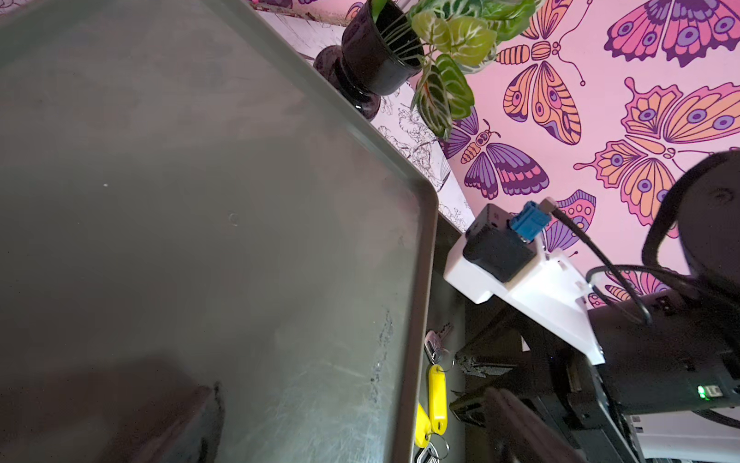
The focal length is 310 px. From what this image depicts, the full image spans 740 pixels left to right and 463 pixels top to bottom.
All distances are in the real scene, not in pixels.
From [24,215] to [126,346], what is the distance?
0.045 meters

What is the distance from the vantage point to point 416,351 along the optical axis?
0.165 metres

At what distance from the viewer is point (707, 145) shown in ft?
1.736

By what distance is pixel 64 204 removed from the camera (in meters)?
0.090

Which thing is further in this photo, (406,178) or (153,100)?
(406,178)

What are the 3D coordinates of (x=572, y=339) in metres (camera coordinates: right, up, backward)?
(0.112, -0.056, -0.178)

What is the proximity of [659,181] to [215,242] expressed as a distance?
0.738 meters

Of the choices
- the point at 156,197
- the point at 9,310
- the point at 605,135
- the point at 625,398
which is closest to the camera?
the point at 9,310

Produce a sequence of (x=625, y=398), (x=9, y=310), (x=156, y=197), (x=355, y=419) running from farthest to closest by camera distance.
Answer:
1. (x=625, y=398)
2. (x=355, y=419)
3. (x=156, y=197)
4. (x=9, y=310)

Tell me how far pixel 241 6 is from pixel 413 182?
136 mm

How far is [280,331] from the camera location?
4.88 inches

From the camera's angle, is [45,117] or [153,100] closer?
[45,117]

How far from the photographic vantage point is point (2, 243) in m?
0.079

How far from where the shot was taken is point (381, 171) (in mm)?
197

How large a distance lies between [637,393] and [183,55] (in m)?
0.273

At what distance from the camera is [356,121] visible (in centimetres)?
18.9

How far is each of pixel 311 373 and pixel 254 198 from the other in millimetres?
73

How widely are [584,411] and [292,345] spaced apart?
15.5cm

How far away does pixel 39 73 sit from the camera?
0.095m

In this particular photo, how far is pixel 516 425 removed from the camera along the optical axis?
89 millimetres

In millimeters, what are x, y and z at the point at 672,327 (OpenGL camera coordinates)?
(159, -48, -172)

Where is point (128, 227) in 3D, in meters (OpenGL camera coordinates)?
(-0.081, 0.001, -0.099)

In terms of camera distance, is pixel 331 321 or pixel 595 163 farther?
pixel 595 163
